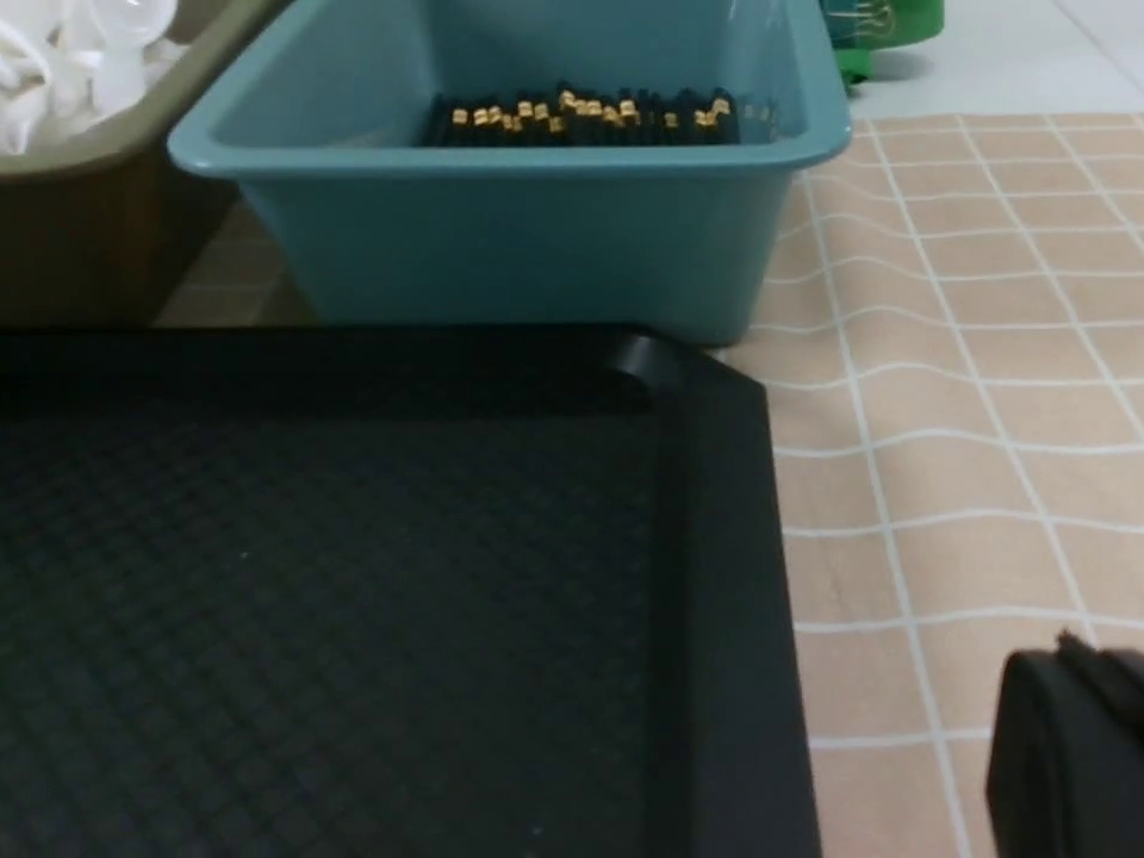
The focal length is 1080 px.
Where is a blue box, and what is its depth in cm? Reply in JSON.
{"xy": [434, 236], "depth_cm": 38.1}
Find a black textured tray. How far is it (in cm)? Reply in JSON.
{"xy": [343, 579], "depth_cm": 32.5}
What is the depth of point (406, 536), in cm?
33.9
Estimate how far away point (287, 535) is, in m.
0.341
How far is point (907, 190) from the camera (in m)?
0.532
